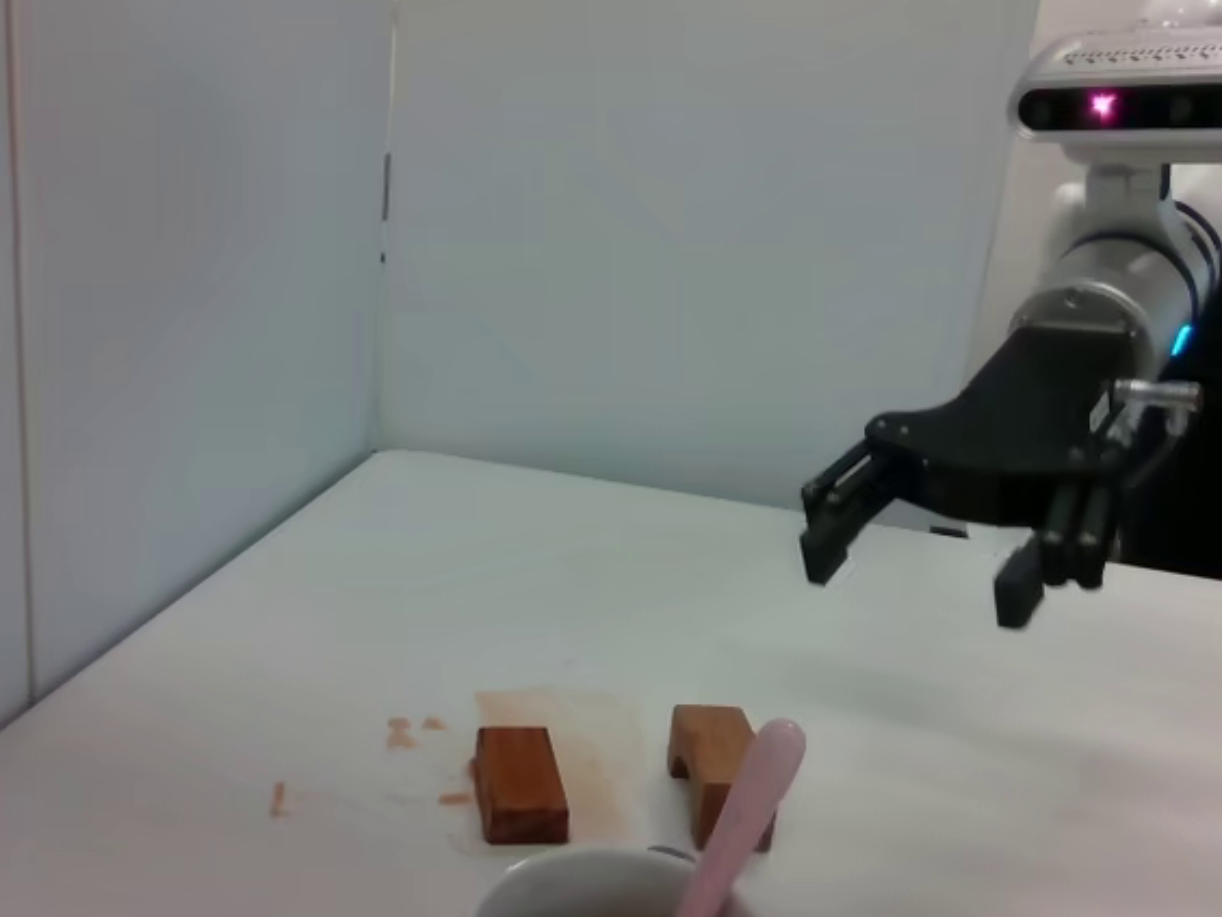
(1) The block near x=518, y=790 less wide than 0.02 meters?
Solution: No
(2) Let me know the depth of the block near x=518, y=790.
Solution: 0.505 meters
